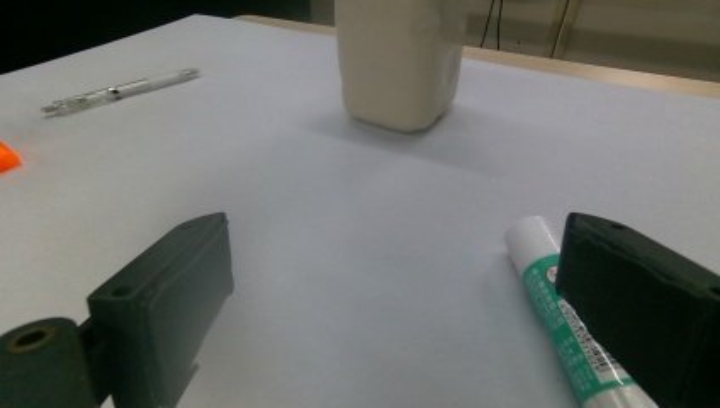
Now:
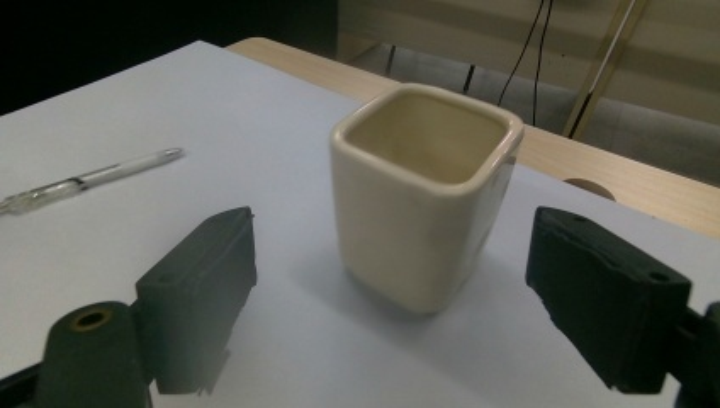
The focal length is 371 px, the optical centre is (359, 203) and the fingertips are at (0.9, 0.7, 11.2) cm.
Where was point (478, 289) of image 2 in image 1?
[455, 124]
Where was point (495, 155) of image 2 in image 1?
out of view
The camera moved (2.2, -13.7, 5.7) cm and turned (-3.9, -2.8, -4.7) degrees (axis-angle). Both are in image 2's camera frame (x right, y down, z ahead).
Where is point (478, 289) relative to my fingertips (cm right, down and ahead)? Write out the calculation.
Same point in image 1: (455, 124)
Lens distortion: small
Corrected for the turn = (455, 124) rotated by (3.9, 2.8, 4.7) degrees = (484, 105)
Disparity in y = 105 − 289 = -184 px
Pixels from centre = 105 − 203 = -98 px
Depth = (focal length × move down − pixels from centre × move ahead) ÷ disparity = (371 × (-13.7) − (-98) × 5.7) ÷ (-184) = (-5082.7 − (-558.6)) ÷ (-184) = -4524.1 ÷ (-184) = 24.6 cm
Right of the camera = (x − centre x) × depth ÷ focal length = (478 − 359) × 24.6 ÷ 371 = 7.9 cm
Down from the camera = (y − centre y) × depth ÷ focal length = (289 − 203) × 24.6 ÷ 371 = 5.7 cm
From the fingertips = (right, down, depth) − fingertips = (7.9, 5.7, 24.6) − (0.9, 0.7, 11.2) = (7.0, 5.0, 13.4) cm
Between the fingers? no
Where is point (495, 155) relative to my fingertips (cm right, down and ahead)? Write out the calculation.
Same point in image 1: out of view, so can't triangulate
Depth by eye ≈ 17.4 cm
Right of the camera = (x − centre x) × depth ÷ focal length = (495 − 359) × 17.4 ÷ 371 = 6.4 cm
Down from the camera = (y − centre y) × depth ÷ focal length = (155 − 203) × 17.4 ÷ 371 = -2.3 cm
From the fingertips = (right, down, depth) − fingertips = (6.4, -2.3, 17.4) − (0.9, 0.7, 11.2) = (5.5, -3.0, 6.2) cm
Between the fingers? no
